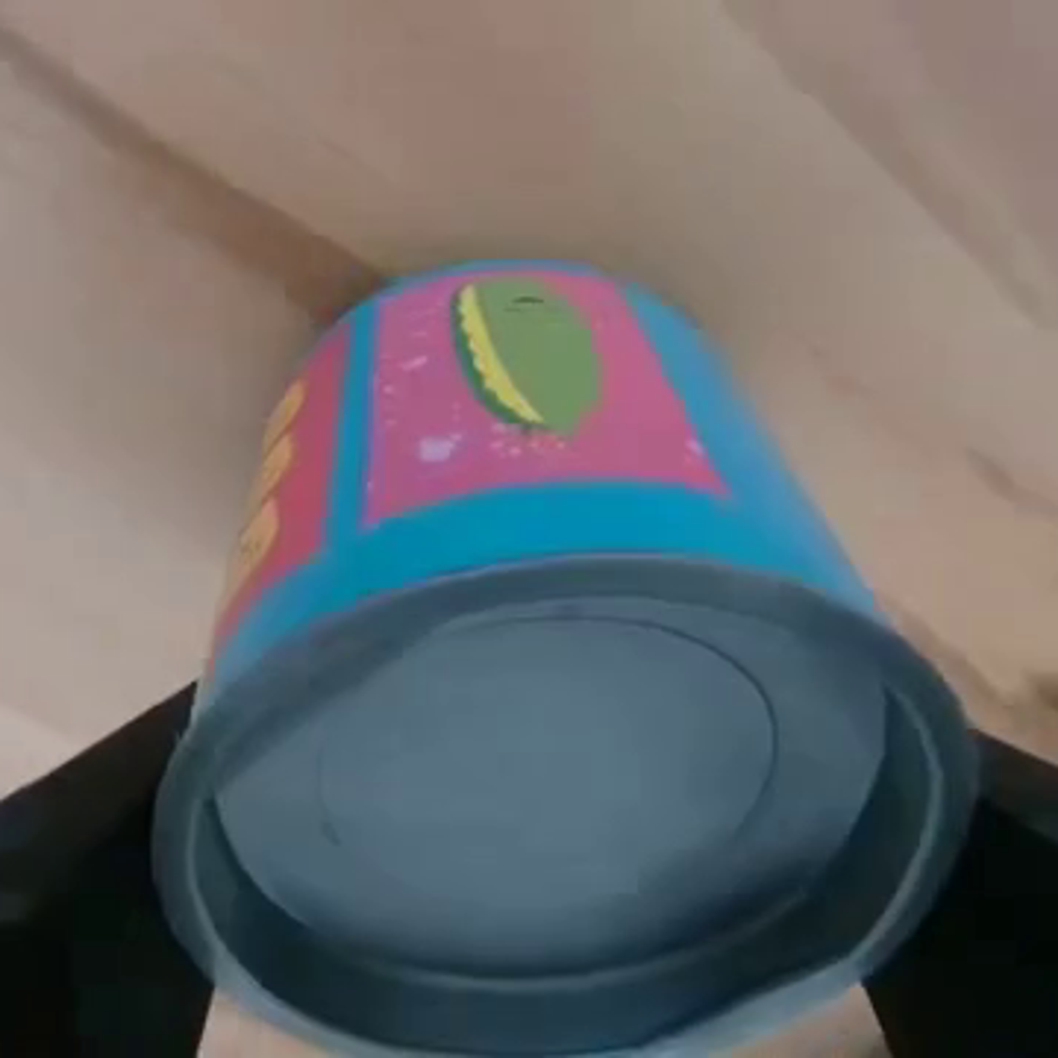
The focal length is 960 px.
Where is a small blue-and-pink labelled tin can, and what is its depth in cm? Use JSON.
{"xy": [562, 809], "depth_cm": 8.4}
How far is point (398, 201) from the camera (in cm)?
10.9
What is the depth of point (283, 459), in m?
0.090
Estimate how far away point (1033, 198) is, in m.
0.108
